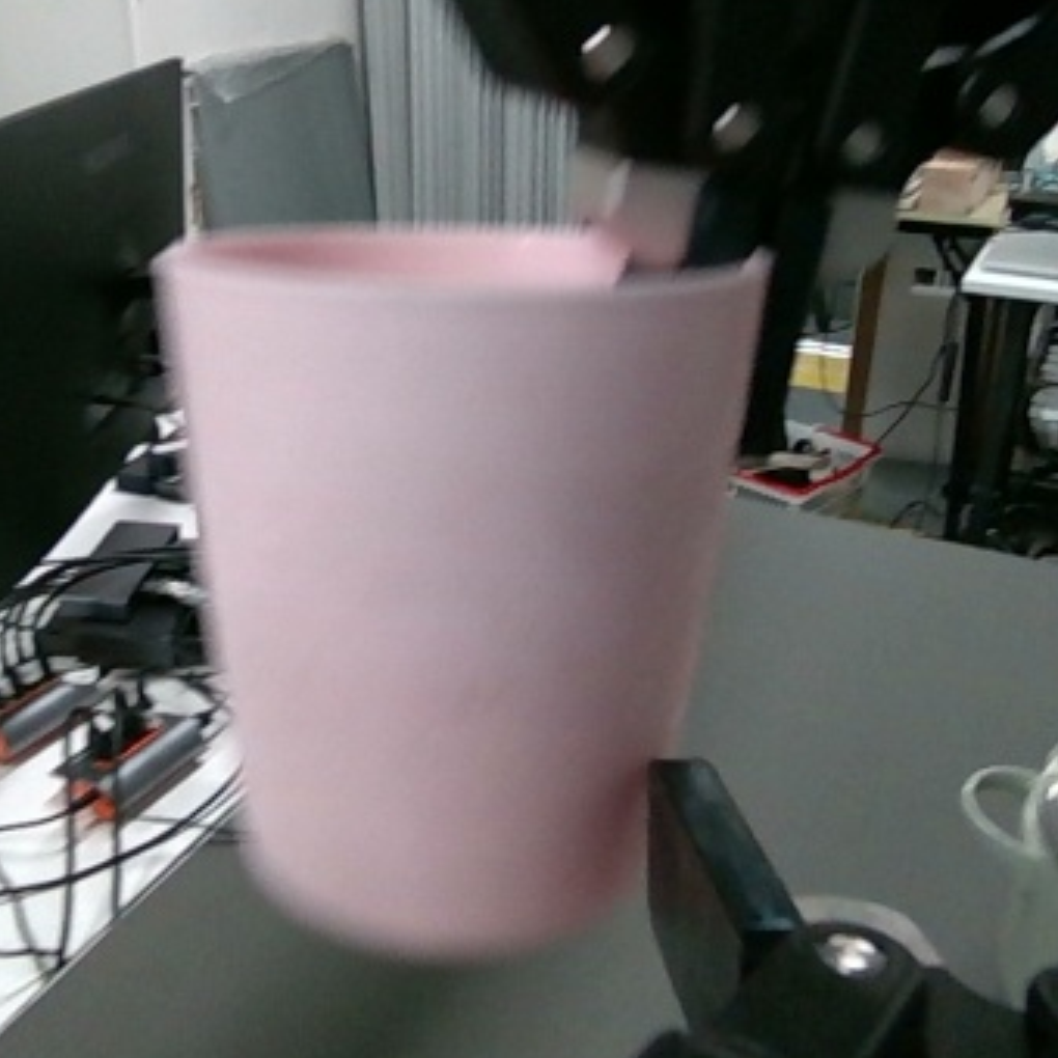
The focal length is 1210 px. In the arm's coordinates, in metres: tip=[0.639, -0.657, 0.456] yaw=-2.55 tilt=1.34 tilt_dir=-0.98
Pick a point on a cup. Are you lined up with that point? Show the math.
Cup: at (443, 558)
Going straight down, the gripper lands at: (298, 838)
Offset right in the image ~ 0.020 m
Offset up in the image ~ -0.017 m (as if seen from straight overhead; perspective puts the point's pixel above the landing spot)
Image right, in the arm's axes = (cos(yaw), sin(yaw)) = (cos(-2.55), sin(-2.55)) = (-0.830, -0.558)
Image up, in the arm's axes = (-sin(yaw), cos(yaw)) = (0.558, -0.830)
Move = offset right * image right + offset up * image up = 0.020 * (-0.830, -0.558) + (-0.017) * (0.558, -0.830) = (-0.026, 0.003) m
Goal = tip + move = (0.639, -0.657) + (-0.026, 0.003) = (0.613, -0.654) m
Length of the move = sqrt((-0.026)**2 + 0.003**2) = 0.026 m
Lined up (within 0.02 m)? 0.026 >= 0.02, so no
